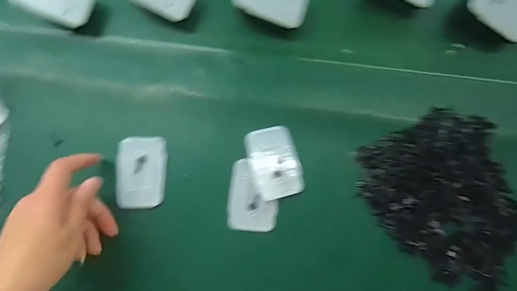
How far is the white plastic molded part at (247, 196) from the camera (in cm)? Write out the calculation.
Edge pixels: (245, 158), (245, 231)
Actual size ≈ 7.2 cm
Size in pixels = 231 - 158 = 73 px
Focal length ≈ 330 px
Distance from the camera = focal length * actual size / size in pixels = 330 * 7.2 / 73 = 32.5 cm
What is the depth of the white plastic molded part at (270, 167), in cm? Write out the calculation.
Edge pixels: (263, 128), (283, 197)
Actual size ≈ 7.2 cm
Size in pixels = sqrt((283 - 263)^2 + (197 - 128)^2) = 72 px
Distance from the camera = focal length * actual size / size in pixels = 330 * 7.2 / 72 = 33.0 cm
